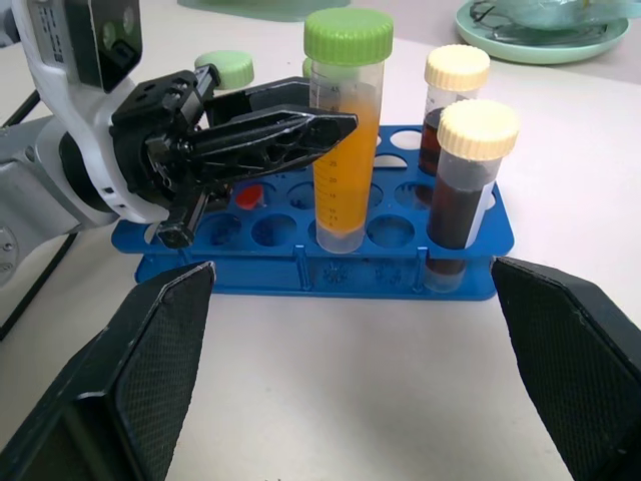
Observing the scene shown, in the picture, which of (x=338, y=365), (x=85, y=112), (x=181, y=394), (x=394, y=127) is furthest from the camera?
(x=394, y=127)

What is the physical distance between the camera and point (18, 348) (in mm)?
251

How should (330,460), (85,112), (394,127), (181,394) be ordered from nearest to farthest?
(181,394) < (85,112) < (330,460) < (394,127)

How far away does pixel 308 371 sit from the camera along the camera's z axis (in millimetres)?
224

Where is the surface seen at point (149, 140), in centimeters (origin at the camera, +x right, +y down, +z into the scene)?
(-7.0, -4.2, 16.5)

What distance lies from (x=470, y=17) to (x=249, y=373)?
0.53 meters

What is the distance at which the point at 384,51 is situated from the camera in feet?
0.50

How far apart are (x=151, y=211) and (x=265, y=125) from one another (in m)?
0.07

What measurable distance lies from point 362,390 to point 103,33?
20.1 centimetres

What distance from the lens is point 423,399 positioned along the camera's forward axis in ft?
0.68

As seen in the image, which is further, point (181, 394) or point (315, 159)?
point (315, 159)

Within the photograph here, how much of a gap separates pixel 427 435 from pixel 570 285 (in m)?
0.15

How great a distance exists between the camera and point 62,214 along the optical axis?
0.20 meters

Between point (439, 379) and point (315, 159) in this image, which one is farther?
point (439, 379)

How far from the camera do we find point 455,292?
245mm

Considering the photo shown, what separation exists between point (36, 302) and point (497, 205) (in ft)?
1.03

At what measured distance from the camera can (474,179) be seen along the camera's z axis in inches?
7.29

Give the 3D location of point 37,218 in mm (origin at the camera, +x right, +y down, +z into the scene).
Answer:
(-140, -11, 195)

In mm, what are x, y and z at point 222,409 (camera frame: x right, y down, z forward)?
(-51, 92, 214)

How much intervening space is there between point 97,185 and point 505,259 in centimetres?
16.5

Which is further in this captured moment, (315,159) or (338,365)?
(338,365)

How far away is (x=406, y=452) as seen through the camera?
0.630 ft

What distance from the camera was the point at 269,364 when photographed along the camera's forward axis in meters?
0.23
